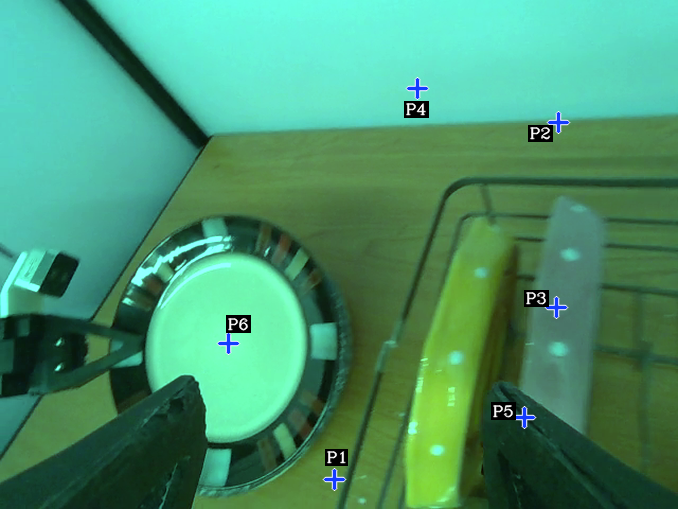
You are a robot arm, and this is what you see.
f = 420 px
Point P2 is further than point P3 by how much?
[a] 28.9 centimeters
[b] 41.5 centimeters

a

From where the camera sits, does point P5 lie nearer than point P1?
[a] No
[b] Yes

b

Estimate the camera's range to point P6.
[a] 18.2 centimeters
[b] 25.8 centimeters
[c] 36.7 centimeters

c

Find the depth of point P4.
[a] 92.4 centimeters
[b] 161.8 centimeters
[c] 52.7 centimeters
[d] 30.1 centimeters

c

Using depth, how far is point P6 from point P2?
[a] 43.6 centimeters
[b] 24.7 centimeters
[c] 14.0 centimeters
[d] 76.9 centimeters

a

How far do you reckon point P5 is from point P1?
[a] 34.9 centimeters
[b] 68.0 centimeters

a

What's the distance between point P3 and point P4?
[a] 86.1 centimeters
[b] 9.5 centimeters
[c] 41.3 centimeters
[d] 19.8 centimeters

c

